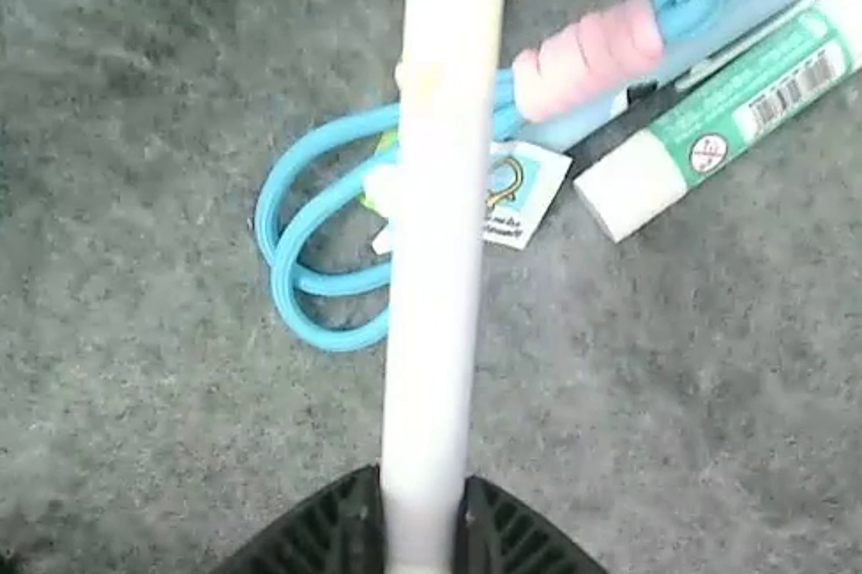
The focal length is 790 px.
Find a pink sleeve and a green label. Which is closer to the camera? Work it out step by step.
Pink sleeve: pixel (585, 53), depth ≈ 16.1 cm
Green label: pixel (733, 117), depth ≈ 19.1 cm
Compare the depths: 16.1 < 19.1
Closer: pink sleeve
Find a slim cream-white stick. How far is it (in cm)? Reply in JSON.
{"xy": [444, 216], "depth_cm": 11.4}
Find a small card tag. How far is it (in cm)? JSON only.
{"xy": [507, 195], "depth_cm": 20.3}
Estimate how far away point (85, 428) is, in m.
0.225
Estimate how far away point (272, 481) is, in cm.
23.2
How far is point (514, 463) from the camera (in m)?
0.232
